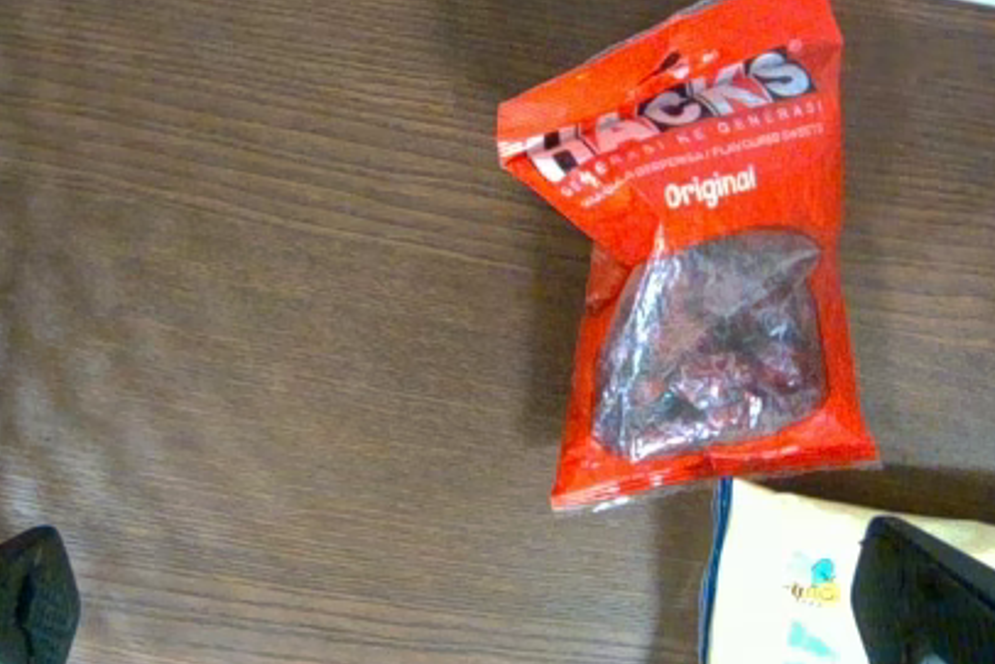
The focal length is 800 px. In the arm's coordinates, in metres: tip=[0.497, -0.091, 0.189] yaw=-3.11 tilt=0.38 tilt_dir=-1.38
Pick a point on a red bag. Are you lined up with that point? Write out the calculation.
Red bag: pixel (672, 145)
Going straight down, the gripper lands at: (500, 335)
Error right in the image ≈ 0.049 m
Error up in the image ≈ 0.062 m
Image right, in the arm's axes = (cos(yaw), sin(yaw)) = (cos(-3.11), sin(-3.11)) = (-1.000, -0.032)
Image up, in the arm's axes = (-sin(yaw), cos(yaw)) = (0.032, -1.000)
Move = error right × image right + error up × image up = 0.049 × (-1.000, -0.032) + 0.062 × (0.032, -1.000) = (-0.047, -0.064) m
Goal = tip + move = (0.497, -0.091) + (-0.047, -0.064) = (0.450, -0.155) m
Length of the move = √((-0.047)² + (-0.064)²) = 0.079 m
Lined up (within 0.02 m)? 0.079 ≥ 0.02, so no
